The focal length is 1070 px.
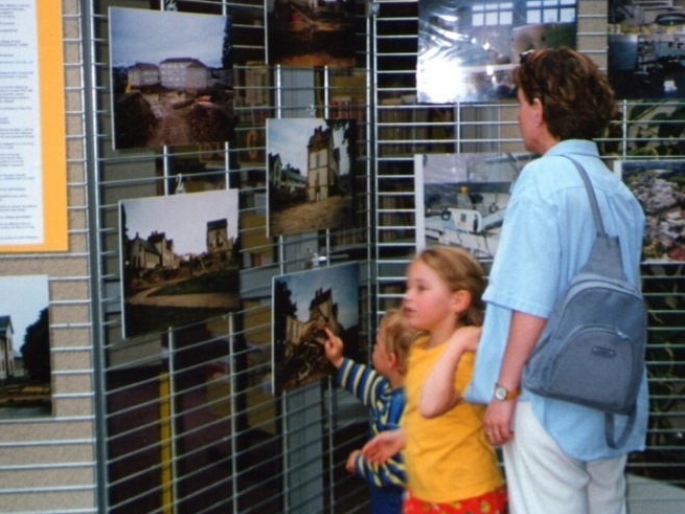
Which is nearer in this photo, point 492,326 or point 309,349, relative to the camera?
point 492,326

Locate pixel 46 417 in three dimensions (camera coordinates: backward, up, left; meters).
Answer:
(-2.48, -0.36, 0.67)

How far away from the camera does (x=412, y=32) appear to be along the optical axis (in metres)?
4.02

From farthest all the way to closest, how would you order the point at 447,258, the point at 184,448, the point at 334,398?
the point at 184,448 > the point at 334,398 > the point at 447,258

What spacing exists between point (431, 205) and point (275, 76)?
0.81m

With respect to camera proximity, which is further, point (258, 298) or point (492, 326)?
point (258, 298)

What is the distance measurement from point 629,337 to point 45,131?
54.1 inches

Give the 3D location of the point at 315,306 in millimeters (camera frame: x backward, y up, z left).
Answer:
(-3047, -139, 77)

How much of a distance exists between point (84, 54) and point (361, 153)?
130 centimetres

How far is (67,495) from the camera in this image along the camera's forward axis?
277 cm

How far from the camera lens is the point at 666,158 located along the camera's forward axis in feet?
10.3

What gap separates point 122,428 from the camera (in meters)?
4.75

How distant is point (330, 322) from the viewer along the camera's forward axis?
3.11 meters

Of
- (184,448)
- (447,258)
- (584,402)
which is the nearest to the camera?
(584,402)

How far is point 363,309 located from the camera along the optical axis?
3.44m

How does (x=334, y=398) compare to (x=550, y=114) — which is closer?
(x=550, y=114)

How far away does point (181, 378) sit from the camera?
4550 mm

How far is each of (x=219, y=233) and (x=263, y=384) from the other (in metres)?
0.53

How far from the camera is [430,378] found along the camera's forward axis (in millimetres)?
2638

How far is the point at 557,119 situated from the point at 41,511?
1.57 meters

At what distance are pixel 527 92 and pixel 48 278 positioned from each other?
1.23m

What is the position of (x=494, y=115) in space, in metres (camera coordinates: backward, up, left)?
(-4.06, 0.54, -0.58)

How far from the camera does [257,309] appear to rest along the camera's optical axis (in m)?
3.41
